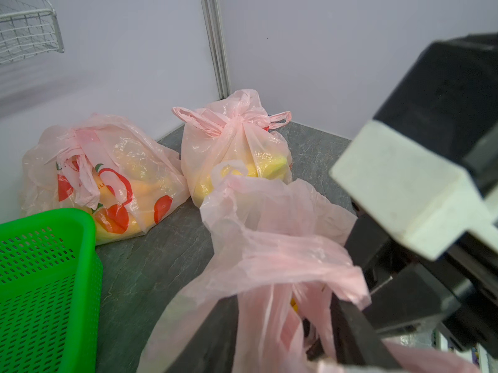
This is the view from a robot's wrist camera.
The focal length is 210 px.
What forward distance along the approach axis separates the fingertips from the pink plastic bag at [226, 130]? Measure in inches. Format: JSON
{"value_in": 12.1}
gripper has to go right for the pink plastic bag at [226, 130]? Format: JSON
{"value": false}
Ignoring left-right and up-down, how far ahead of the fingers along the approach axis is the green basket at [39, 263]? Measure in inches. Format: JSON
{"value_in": 6.8}
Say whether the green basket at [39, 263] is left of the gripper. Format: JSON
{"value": true}
